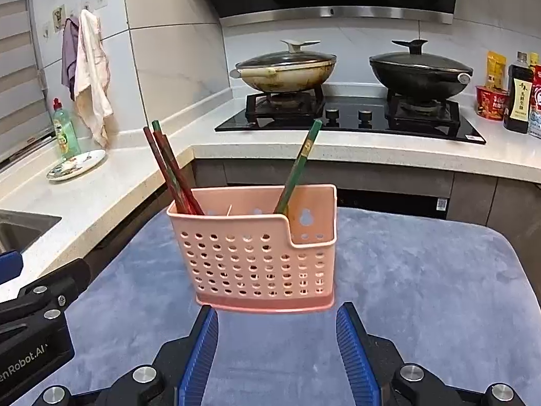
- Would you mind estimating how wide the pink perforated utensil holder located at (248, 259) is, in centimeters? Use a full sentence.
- The real width of the pink perforated utensil holder located at (248, 259) is roughly 18.0 centimeters.
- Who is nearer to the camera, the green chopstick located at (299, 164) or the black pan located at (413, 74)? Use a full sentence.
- Weighing the green chopstick located at (299, 164) against the black pan located at (413, 74) for camera distance, the nearer is the green chopstick.
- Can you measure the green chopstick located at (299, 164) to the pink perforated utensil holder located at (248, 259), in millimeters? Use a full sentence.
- A string stretched from the green chopstick located at (299, 164) to the pink perforated utensil holder located at (248, 259) would measure 120 millimeters.
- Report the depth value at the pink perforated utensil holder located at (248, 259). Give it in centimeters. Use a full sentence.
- In camera coordinates, the pink perforated utensil holder located at (248, 259) has a depth of 35.5 centimeters.
